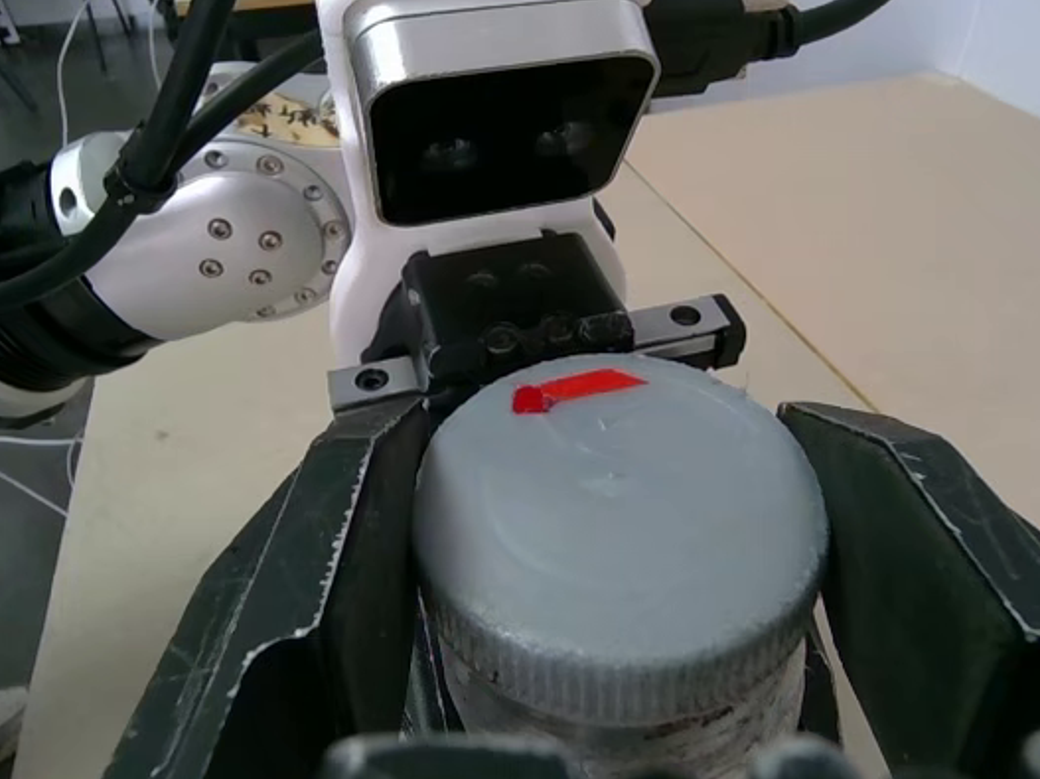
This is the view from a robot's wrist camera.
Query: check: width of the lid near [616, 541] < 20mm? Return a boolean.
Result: False
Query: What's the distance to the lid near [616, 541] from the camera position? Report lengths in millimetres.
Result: 83mm.
